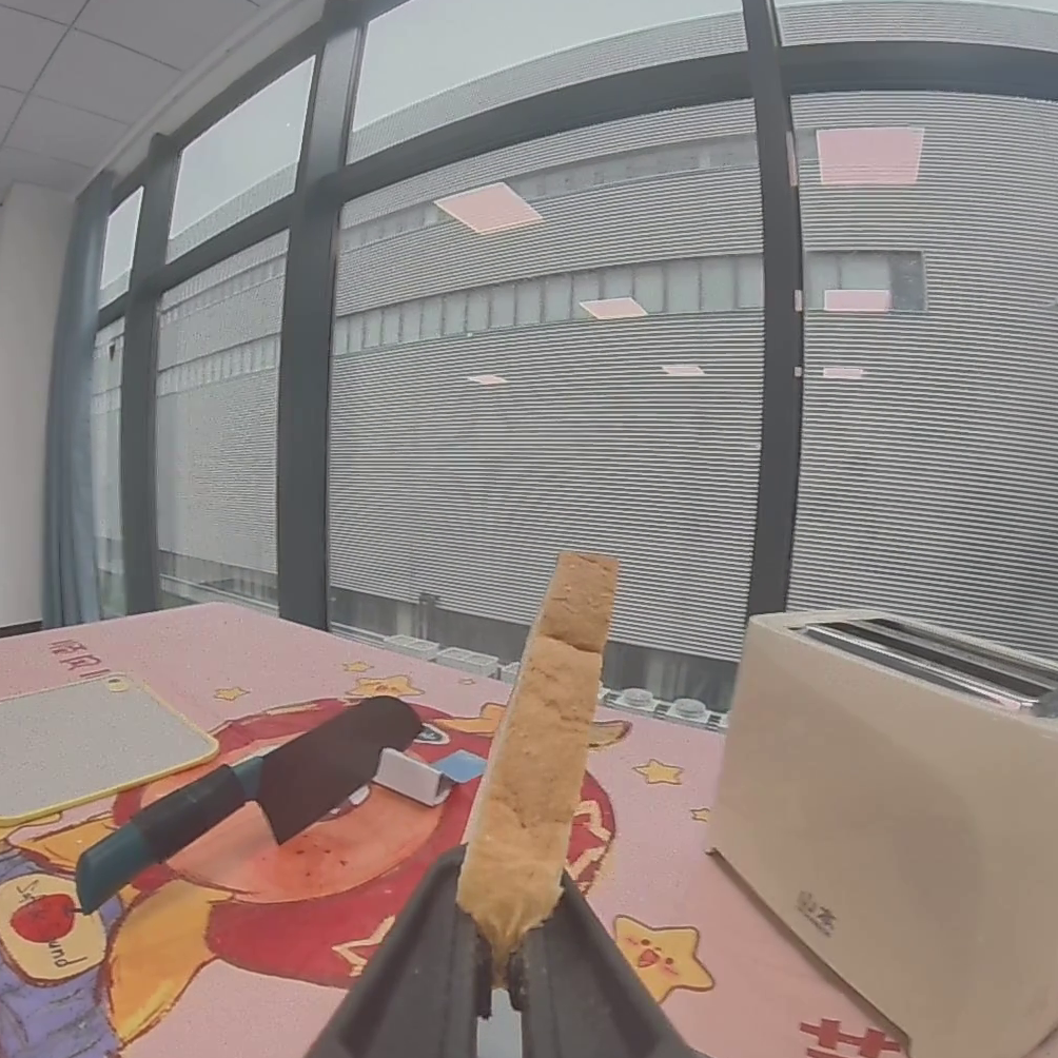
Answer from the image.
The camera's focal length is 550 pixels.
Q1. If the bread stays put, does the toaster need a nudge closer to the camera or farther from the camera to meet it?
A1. closer

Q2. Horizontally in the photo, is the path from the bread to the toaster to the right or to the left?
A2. right

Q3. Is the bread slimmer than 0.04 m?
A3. yes

